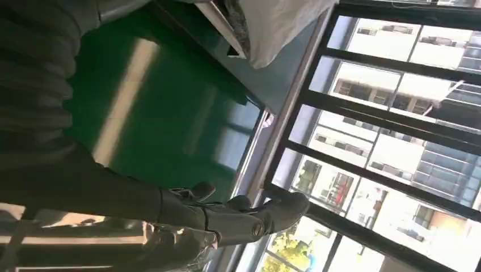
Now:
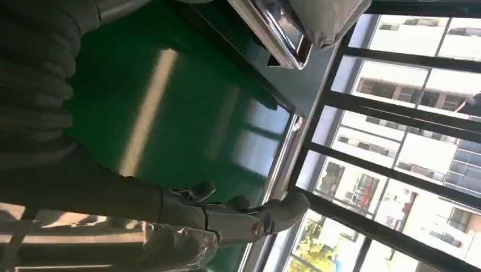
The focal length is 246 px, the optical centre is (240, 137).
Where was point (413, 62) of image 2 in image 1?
[388, 66]
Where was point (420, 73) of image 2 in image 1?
[393, 77]
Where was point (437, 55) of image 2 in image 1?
[409, 60]
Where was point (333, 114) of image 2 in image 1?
[310, 114]
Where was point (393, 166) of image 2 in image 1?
[365, 166]
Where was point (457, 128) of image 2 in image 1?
[425, 131]
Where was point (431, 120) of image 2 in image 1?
[402, 122]
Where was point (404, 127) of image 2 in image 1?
[377, 128]
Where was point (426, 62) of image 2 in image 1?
[399, 67]
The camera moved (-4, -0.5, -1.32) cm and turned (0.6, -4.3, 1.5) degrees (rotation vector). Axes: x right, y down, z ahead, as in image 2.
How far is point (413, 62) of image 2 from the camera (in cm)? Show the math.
Same point in image 1: (388, 66)
Lens distortion: small
Without the rotation = (388, 66) rotated by (-0.6, 4.3, -1.5) degrees = (412, 61)
Parallax in x = 412 − 413 = -1 px, too small to triangulate
Depth by eye ≈ 316.2 cm
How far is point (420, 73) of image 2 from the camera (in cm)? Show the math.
Same point in image 1: (393, 77)
Lens distortion: small
Without the rotation = (393, 77) rotated by (-0.6, 4.3, -1.5) degrees = (418, 72)
Parallax in x = 418 − 420 = -2 px, too small to triangulate
Depth by eye ≈ 311.4 cm
